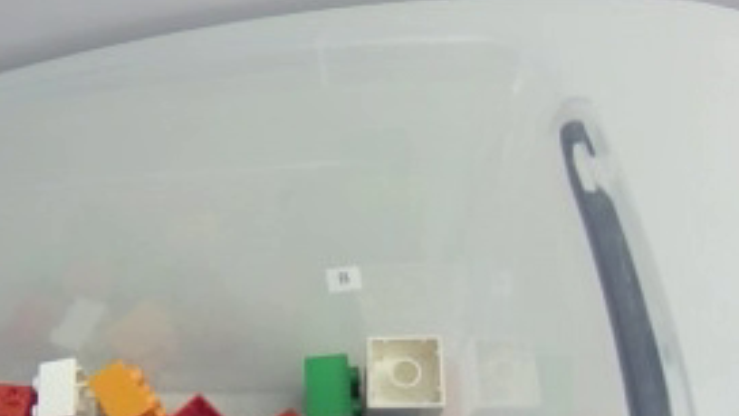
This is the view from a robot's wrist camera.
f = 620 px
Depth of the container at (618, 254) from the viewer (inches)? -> approximately 5.5 inches
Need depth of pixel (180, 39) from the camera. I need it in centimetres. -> approximately 49.0 centimetres
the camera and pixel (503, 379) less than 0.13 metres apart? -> no
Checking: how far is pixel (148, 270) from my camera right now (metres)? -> approximately 0.225 metres
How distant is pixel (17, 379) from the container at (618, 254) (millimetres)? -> approximately 288 millimetres
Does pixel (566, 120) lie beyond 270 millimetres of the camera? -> no
